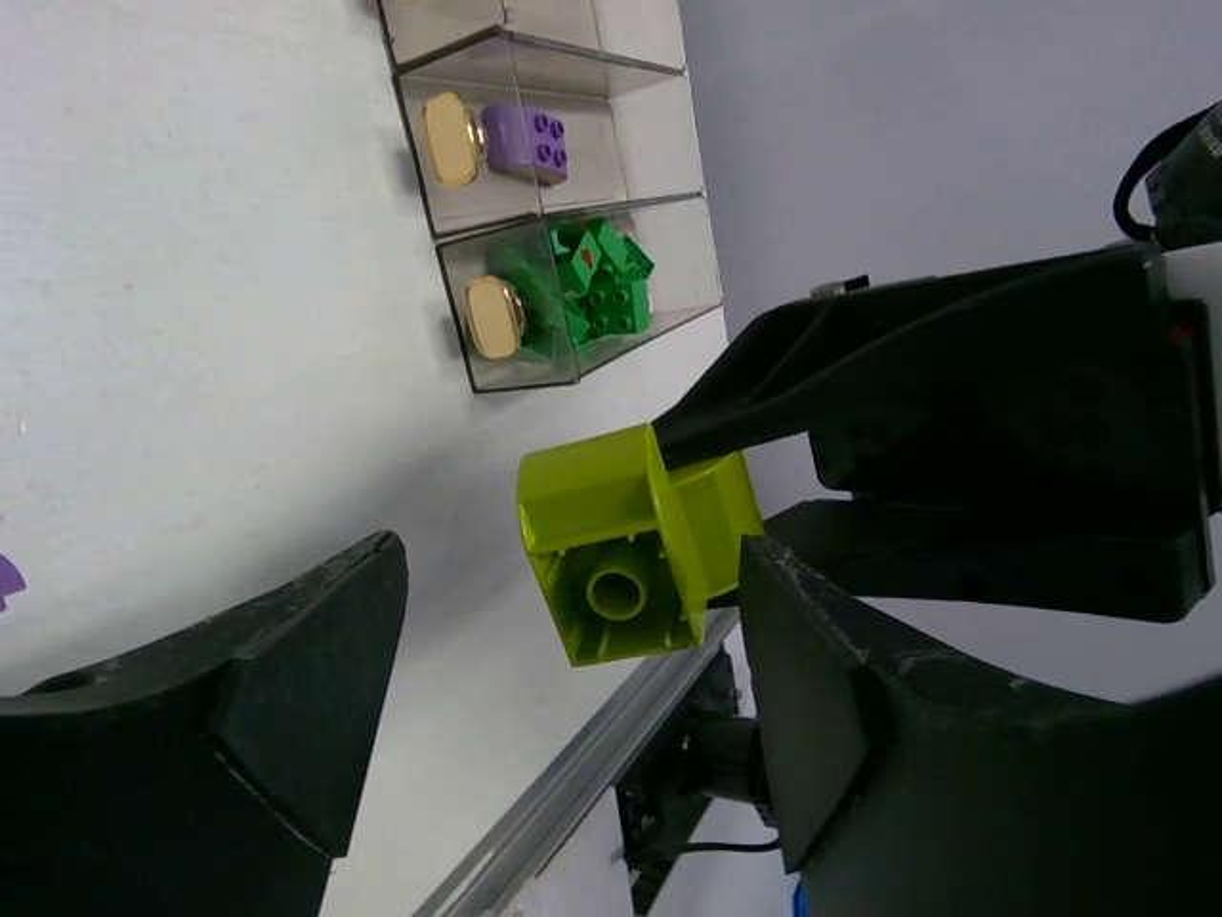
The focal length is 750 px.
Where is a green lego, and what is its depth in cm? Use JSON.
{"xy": [631, 539], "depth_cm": 16.1}
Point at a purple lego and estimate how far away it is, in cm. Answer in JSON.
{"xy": [527, 151], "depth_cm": 33.3}
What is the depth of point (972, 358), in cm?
16.6
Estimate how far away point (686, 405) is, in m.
0.203
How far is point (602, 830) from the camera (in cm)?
48.5
